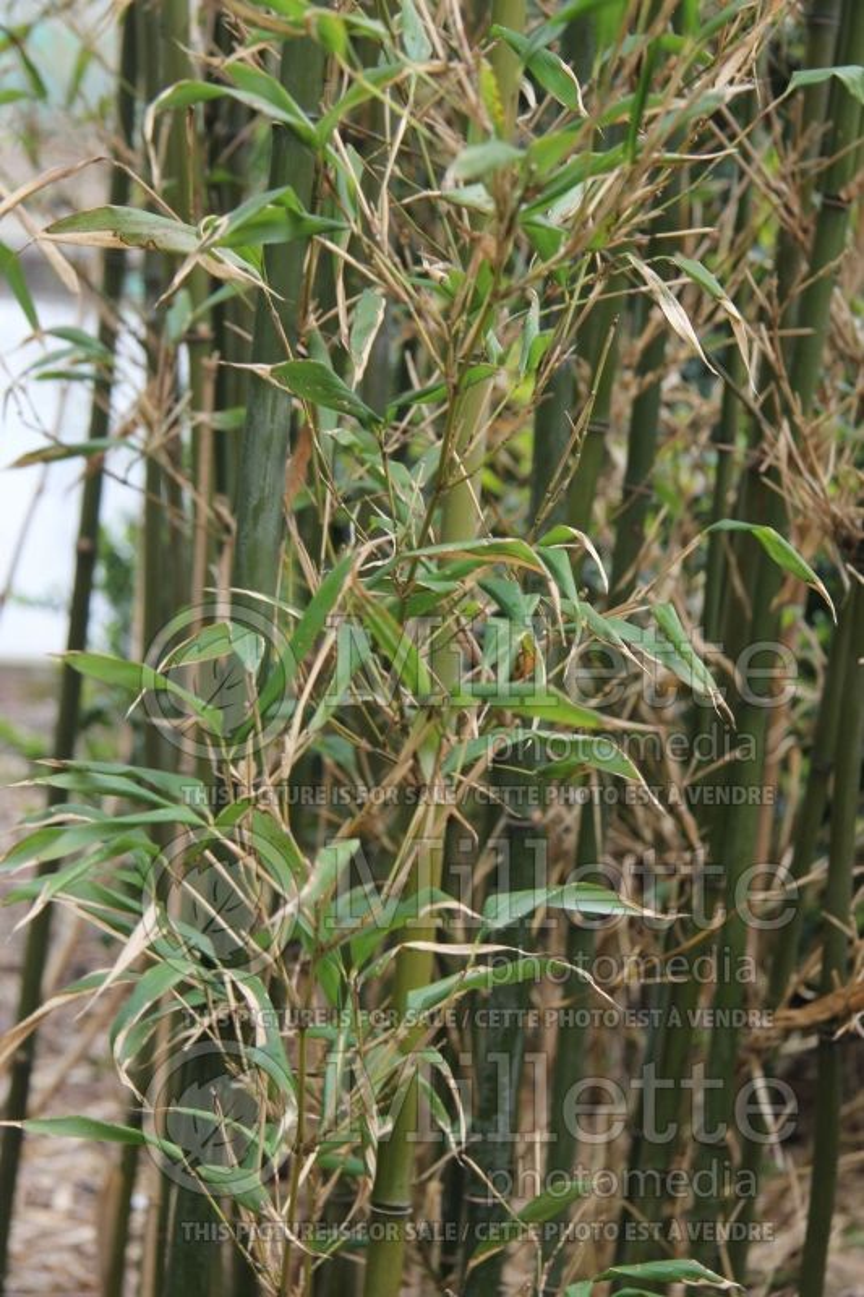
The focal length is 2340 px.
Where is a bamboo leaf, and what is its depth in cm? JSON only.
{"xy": [479, 981], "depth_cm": 139.8}
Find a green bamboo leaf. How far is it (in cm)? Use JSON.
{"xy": [538, 704], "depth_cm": 132.4}
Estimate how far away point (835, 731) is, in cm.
190.0
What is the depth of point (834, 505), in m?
1.79
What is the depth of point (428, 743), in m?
1.37
